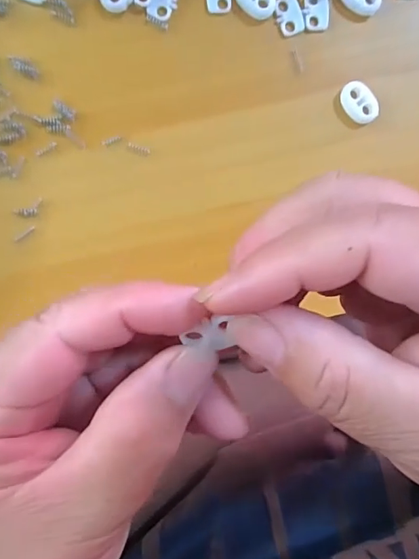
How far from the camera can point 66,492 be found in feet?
0.382

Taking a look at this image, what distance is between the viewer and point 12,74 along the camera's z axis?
0.752 feet

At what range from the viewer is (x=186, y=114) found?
23.7 centimetres

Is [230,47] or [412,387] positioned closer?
[412,387]

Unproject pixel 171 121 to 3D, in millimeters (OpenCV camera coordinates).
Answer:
(-20, -81, 237)

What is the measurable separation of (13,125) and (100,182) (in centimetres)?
5.1

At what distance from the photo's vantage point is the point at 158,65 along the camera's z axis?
23.3 centimetres

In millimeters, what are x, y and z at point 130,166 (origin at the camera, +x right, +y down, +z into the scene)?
(-40, -58, 237)

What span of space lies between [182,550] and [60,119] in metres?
0.206

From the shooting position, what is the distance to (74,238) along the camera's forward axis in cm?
24.2

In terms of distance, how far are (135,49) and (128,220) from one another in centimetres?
8.5

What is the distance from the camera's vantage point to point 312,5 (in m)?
0.232

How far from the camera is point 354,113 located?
0.238 m

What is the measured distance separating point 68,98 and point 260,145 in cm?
10.0

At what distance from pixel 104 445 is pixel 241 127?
0.177 metres

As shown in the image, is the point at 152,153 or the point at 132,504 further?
the point at 152,153

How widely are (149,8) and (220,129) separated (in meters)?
0.067

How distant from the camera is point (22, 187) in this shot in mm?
237

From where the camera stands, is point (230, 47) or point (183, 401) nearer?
point (183, 401)

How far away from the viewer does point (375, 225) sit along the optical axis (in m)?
0.100

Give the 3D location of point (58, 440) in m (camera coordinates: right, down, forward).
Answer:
(-0.041, 0.044, 0.127)
